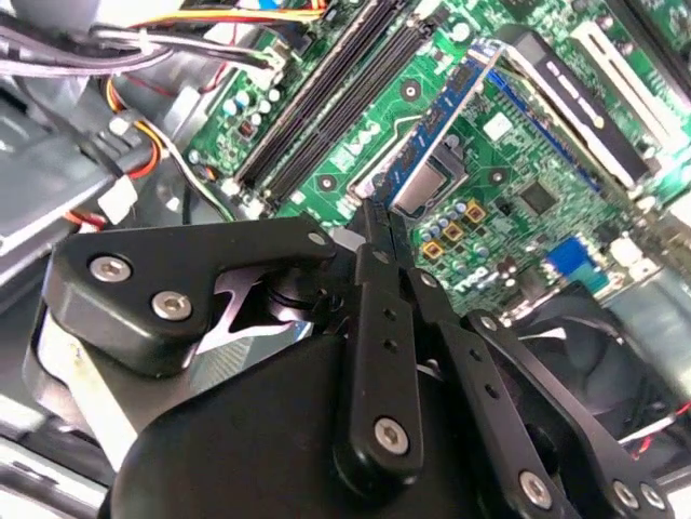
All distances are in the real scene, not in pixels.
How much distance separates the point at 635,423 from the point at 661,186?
163mm

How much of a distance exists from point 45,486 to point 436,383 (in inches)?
8.14

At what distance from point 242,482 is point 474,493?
39 millimetres

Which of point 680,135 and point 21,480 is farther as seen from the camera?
point 680,135

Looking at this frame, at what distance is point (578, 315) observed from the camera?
0.227 metres

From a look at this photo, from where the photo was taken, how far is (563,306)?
0.237 metres

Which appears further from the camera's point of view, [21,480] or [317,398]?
[21,480]

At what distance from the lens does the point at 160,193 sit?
0.976 ft

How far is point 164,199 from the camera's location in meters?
0.300

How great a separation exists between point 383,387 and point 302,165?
0.690ft

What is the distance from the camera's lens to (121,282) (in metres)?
0.073

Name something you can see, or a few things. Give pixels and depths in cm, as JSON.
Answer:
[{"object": "memory stick", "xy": [449, 120], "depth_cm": 17.0}, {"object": "green board", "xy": [329, 180], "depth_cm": 27.4}]

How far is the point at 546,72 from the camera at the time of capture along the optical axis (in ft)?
0.553

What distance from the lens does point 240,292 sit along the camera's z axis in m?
0.102

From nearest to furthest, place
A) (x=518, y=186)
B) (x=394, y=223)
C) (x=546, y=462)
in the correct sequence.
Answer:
(x=546, y=462) → (x=394, y=223) → (x=518, y=186)

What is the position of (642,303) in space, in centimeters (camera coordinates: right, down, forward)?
(16.6, 2.6, 23.5)

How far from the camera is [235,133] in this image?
26.2 cm

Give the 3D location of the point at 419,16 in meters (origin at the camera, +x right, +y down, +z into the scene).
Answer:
(0.037, -0.117, 0.209)
